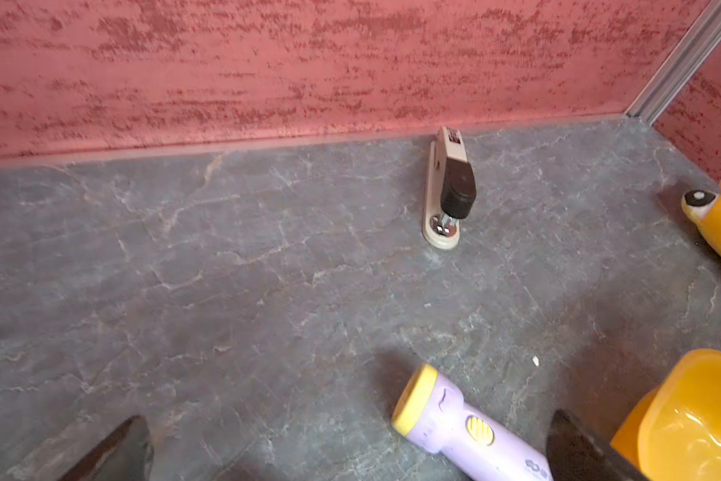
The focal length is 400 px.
the orange-yellow plastic tray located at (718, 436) vertical displacement from gripper boresight, wrist camera (inches; count up as positive)	-8.1
the orange-yellow plastic tray lateral displacement from the fingertips (inches; count left as positive)	-11.5
the orange-yellow plastic tray distance along gripper axis (inches)	5.6
